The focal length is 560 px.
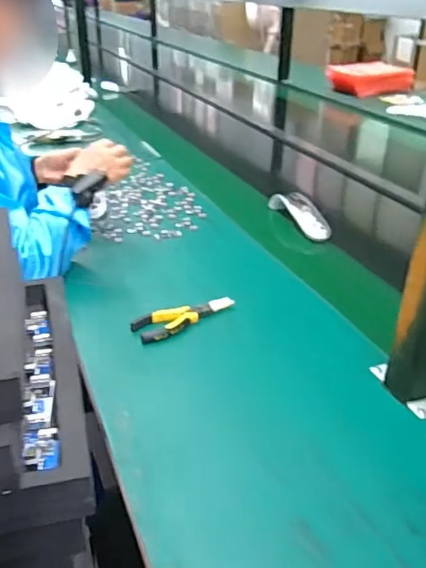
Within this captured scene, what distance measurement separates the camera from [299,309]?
82.6 cm

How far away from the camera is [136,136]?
1.63 m

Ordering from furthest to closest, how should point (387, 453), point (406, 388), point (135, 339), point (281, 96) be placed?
point (281, 96), point (135, 339), point (406, 388), point (387, 453)

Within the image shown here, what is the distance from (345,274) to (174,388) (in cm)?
44.4

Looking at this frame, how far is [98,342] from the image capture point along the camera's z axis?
74.0 centimetres

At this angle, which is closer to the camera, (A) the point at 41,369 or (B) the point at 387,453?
(A) the point at 41,369

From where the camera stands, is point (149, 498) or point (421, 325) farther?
point (421, 325)

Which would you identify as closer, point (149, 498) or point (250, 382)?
point (149, 498)

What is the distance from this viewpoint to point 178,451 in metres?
0.61

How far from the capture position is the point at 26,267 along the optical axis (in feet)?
2.71

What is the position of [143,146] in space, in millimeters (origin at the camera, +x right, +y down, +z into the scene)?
(-194, -368, 1538)

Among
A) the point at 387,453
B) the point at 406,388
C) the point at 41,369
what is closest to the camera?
the point at 41,369

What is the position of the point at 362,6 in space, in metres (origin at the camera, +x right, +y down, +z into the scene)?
(0.182, -0.339, 0.726)

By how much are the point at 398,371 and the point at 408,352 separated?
0.03 m

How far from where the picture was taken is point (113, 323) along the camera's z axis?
0.78 m

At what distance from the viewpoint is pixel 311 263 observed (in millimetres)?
1043

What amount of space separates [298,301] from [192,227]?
0.33m

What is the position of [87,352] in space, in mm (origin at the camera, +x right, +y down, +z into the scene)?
(-167, 93, 718)

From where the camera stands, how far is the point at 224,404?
68.0cm

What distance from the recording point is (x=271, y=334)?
792 mm

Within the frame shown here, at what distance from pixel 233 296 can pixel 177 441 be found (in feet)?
0.96

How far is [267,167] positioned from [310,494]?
2105mm

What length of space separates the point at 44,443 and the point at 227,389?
337 millimetres
